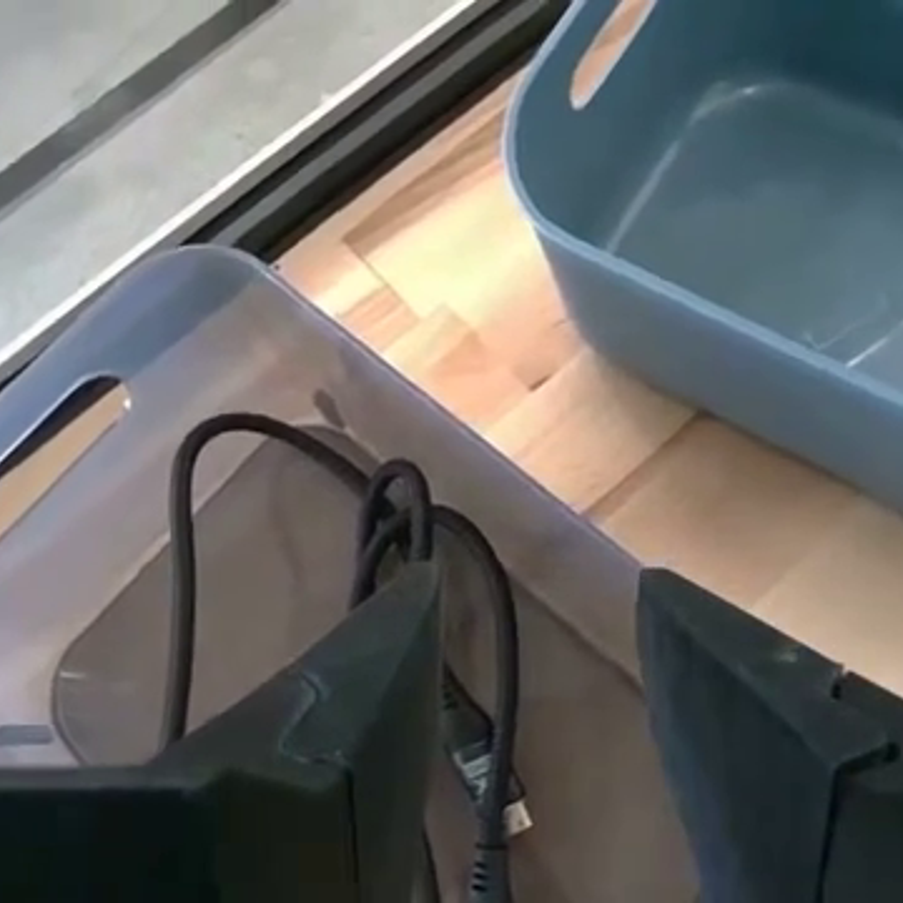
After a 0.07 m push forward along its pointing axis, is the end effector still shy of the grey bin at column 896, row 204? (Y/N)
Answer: Y.
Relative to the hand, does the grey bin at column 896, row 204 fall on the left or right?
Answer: Right.
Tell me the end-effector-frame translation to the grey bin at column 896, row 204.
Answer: 0.125 m right, 0.044 m up, 0.170 m forward.
